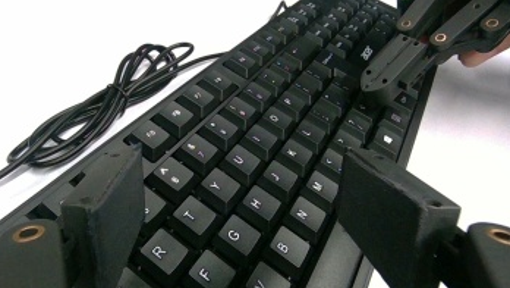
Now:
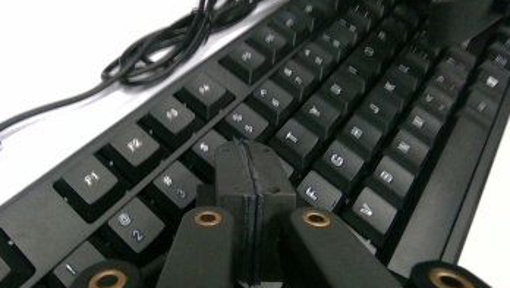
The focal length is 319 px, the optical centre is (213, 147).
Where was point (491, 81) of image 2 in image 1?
[387, 138]
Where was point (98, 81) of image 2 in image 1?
[5, 164]
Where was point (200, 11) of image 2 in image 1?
[114, 85]
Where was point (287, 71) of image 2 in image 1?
[191, 146]
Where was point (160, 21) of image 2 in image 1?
[77, 96]
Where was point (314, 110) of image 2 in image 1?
[214, 185]
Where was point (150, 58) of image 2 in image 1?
[61, 136]
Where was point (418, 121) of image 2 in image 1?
[316, 186]
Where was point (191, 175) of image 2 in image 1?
hidden
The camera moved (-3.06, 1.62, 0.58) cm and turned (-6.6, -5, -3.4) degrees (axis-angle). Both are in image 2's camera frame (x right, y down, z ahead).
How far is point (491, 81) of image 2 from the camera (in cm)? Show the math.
Same point in image 1: (387, 138)
Lens distortion: small
Corrected for the turn = (387, 138) rotated by (6.6, 5, 3.4) degrees = (428, 111)
Shift in x = 428 - 491 = -63 px
Pixels from centre = 428 - 213 = 215 px
Depth = (focal length · move right - pixels from centre · move ahead) / shift = (319 · (-3.06) - 215 · 0.58) / (-63) = (-976.14 - 124.7) / (-63) = -1100.84 / (-63) = 17.5 cm
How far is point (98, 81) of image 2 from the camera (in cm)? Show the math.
Same point in image 1: (5, 164)
Lens distortion: small
Corrected for the turn = (5, 164) rotated by (6.6, 5, 3.4) degrees = (43, 116)
Shift in x = 43 - 98 = -55 px
Pixels from centre = 43 - 213 = -170 px
Depth = (focal length · move right - pixels from centre · move ahead) / shift = (319 · (-3.06) - (-170) · 0.58) / (-55) = (-976.14 - (-98.6)) / (-55) = -877.54 / (-55) = 16.0 cm
